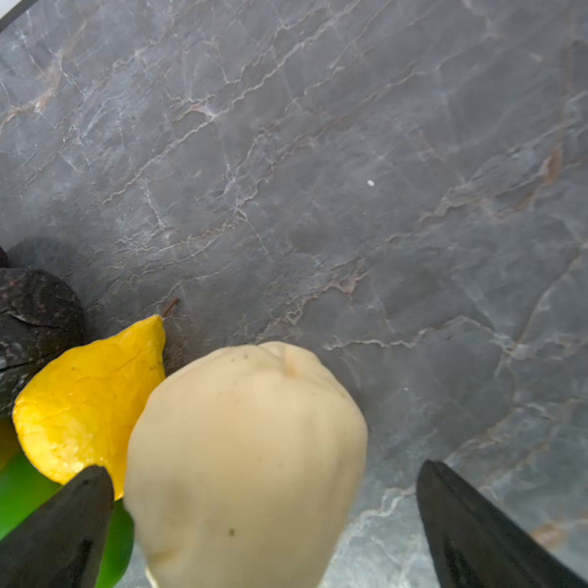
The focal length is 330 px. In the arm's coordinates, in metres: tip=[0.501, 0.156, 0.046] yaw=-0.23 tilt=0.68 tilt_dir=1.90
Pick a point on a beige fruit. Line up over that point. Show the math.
Beige fruit: at (236, 417)
Where the gripper would land: (260, 479)
Gap right in the image ≈ 0.004 m
Gap up in the image ≈ 0.022 m
Image right, in the arm's axes = (cos(yaw), sin(yaw)) = (cos(-0.23), sin(-0.23)) = (0.974, -0.228)
Image up, in the arm's axes = (-sin(yaw), cos(yaw)) = (0.228, 0.974)
Move = gap right × image right + gap up × image up = 0.004 × (0.974, -0.228) + 0.022 × (0.228, 0.974) = (0.009, 0.021) m
Target = tip + move = (0.501, 0.156) + (0.009, 0.021) = (0.510, 0.177) m
Distance to move = √(0.009² + 0.021²) = 0.023 m
Lined up to begin with (within 0.02 m)? 0.023 ≥ 0.02, so no
